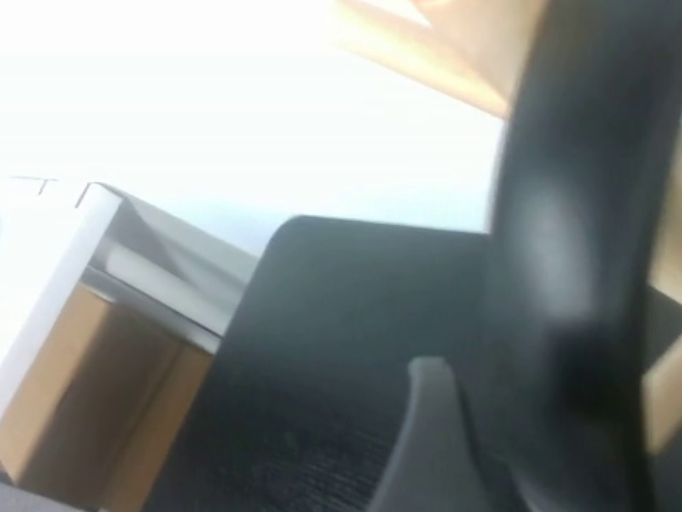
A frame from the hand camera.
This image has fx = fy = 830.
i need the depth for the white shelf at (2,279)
Approximately 131.0 centimeters.
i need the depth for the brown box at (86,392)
Approximately 184.3 centimeters.
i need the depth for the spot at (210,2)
Approximately 56.3 centimeters.
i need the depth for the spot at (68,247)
Approximately 117.6 centimeters.
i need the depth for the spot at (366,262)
Approximately 70.4 centimeters.
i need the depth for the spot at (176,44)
Approximately 65.2 centimeters.
